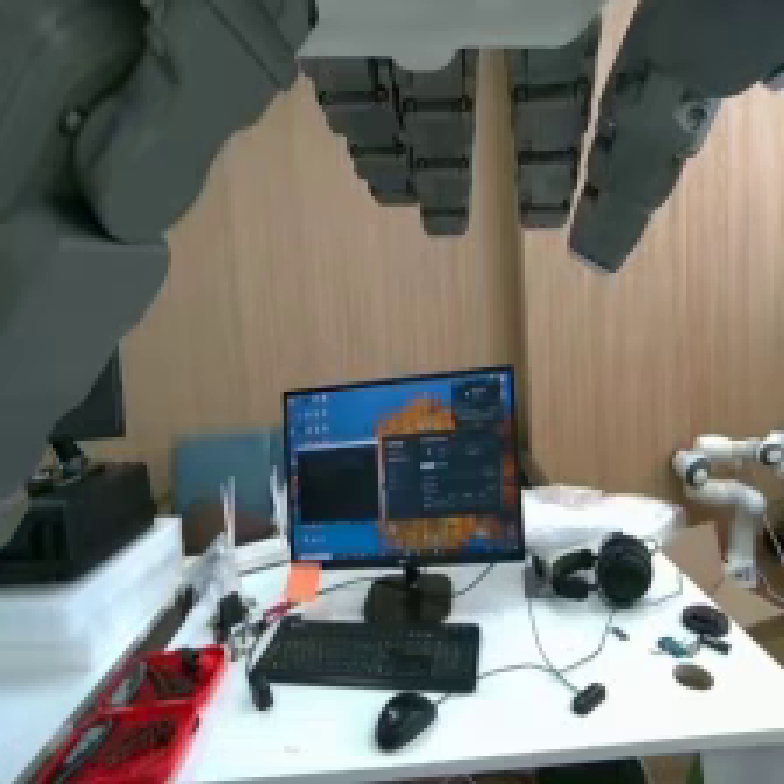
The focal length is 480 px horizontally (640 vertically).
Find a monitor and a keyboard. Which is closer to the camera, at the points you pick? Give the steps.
Monitor: at (411, 474), depth ≈ 109.6 cm
Keyboard: at (418, 656), depth ≈ 92.4 cm
Compare the depths: 92.4 < 109.6
Closer to the camera: keyboard
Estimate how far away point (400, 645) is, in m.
0.960
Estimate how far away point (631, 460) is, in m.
2.583
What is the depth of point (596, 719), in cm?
75.9
